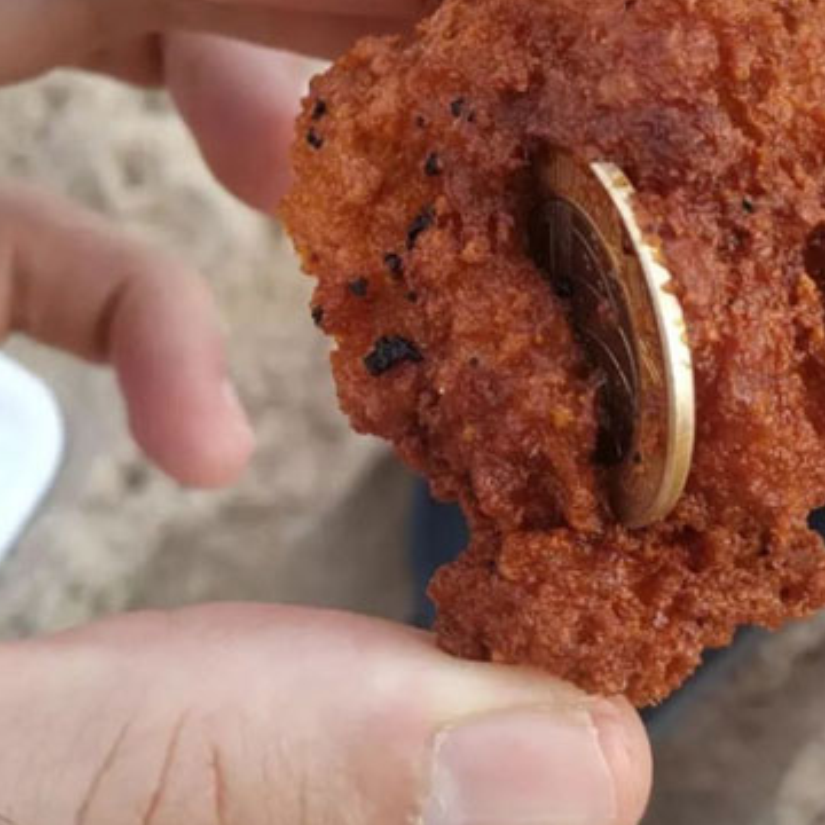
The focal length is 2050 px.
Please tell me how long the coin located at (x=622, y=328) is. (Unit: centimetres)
2.4 centimetres
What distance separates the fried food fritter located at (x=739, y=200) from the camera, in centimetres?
13.4 centimetres
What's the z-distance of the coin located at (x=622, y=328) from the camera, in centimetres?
13.2 centimetres
